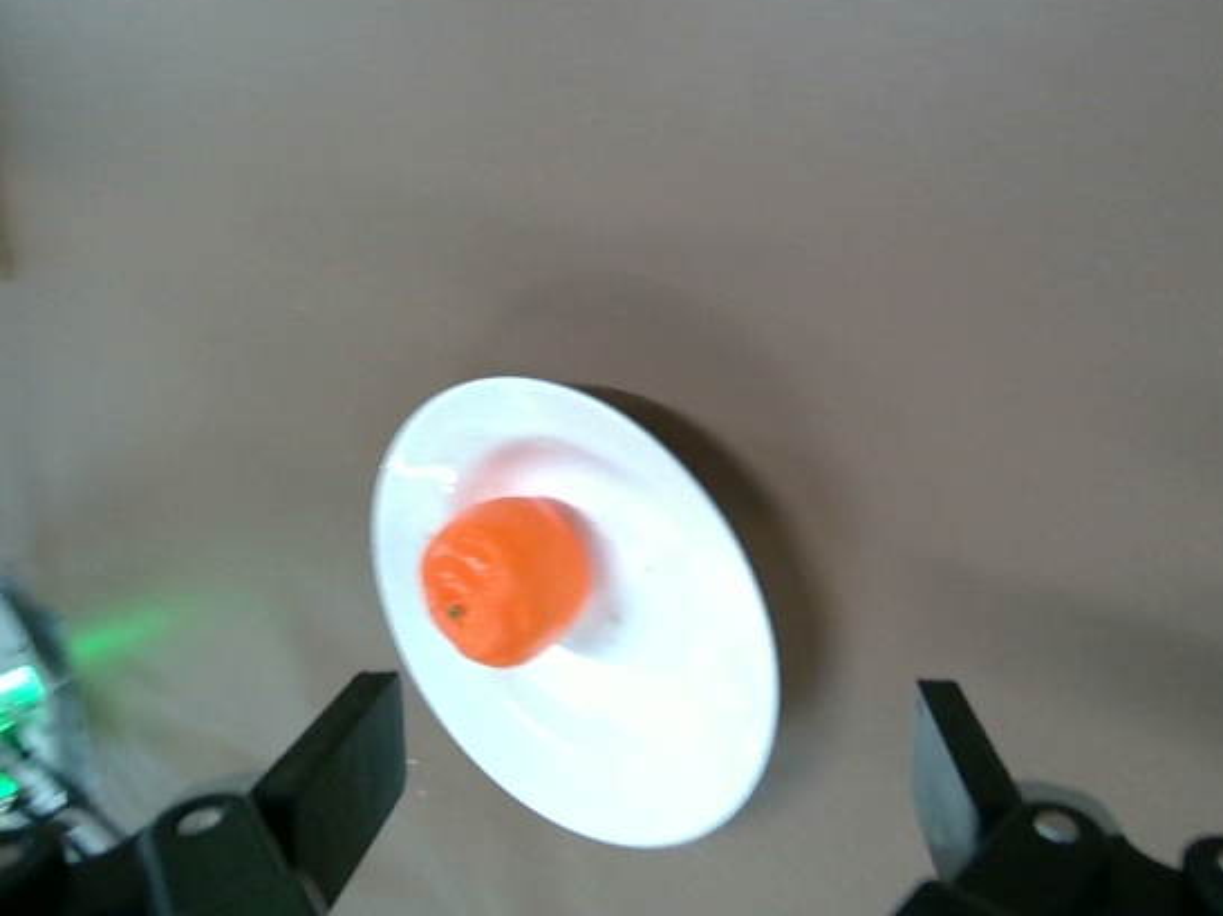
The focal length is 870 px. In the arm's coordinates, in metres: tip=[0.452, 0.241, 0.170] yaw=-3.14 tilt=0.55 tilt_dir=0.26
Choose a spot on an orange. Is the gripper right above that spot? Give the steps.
Orange: pixel (505, 569)
Where the gripper would land: (937, 438)
Offset right in the picture ~ -0.168 m
Offset up in the picture ~ -0.070 m
Picture right, in the arm's axes = (cos(yaw), sin(yaw)) = (cos(-3.14), sin(-3.14)) = (-1.000, -0.002)
Picture up, in the arm's axes = (-sin(yaw), cos(yaw)) = (0.002, -1.000)
Move = offset right * picture right + offset up * picture up = -0.168 * (-1.000, -0.002) + (-0.070) * (0.002, -1.000) = (0.168, 0.070) m
Goal = tip + move = (0.452, 0.241) + (0.168, 0.070) = (0.620, 0.311) m
Distance to move = sqrt(0.168**2 + 0.070**2) = 0.182 m
Lined up (within 0.02 m)? 0.182 >= 0.02, so no
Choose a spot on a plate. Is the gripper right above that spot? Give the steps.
Plate: pixel (635, 735)
Where the gripper would land: (937, 438)
Offset right in the picture ~ -0.131 m
Offset up in the picture ~ -0.163 m
Picture right, in the arm's axes = (cos(yaw), sin(yaw)) = (cos(-3.14), sin(-3.14)) = (-1.000, -0.002)
Picture up, in the arm's axes = (-sin(yaw), cos(yaw)) = (0.002, -1.000)
Move = offset right * picture right + offset up * picture up = -0.131 * (-1.000, -0.002) + (-0.163) * (0.002, -1.000) = (0.131, 0.163) m
Goal = tip + move = (0.452, 0.241) + (0.131, 0.163) = (0.583, 0.404) m
Distance to move = sqrt(0.131**2 + 0.163**2) = 0.209 m
Lined up (within 0.02 m)? 0.209 >= 0.02, so no
